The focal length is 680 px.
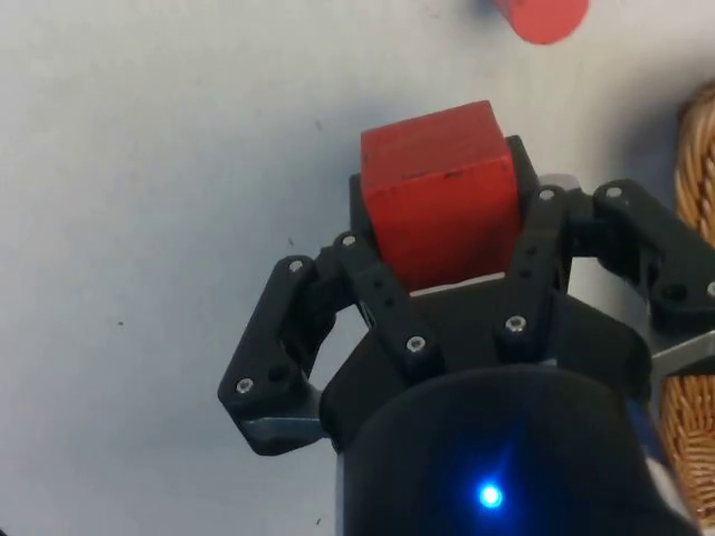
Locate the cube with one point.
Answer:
(438, 202)

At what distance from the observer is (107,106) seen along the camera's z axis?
32.0cm

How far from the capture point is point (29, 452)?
456 millimetres

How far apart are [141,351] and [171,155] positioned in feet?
0.433

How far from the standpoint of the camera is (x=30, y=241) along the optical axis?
361 mm

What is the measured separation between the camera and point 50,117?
322 millimetres

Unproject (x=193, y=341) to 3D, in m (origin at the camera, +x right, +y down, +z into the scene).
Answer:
(-0.099, 0.037, 0.406)

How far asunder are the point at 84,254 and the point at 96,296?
1.12 inches

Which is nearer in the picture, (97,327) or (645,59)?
(645,59)

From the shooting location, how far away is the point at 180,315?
1.293 feet

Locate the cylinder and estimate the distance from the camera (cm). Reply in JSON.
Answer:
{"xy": [541, 18], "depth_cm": 24.8}

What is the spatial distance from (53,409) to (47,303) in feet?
0.281

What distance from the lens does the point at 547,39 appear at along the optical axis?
25.3 centimetres

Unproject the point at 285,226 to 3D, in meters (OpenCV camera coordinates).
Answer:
(-0.040, -0.029, 0.363)

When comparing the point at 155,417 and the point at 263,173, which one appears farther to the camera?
the point at 155,417

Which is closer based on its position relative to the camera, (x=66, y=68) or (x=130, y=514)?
(x=66, y=68)

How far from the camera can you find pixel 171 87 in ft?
1.039

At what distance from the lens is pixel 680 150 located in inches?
11.39

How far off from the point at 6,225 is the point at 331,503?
0.291 m
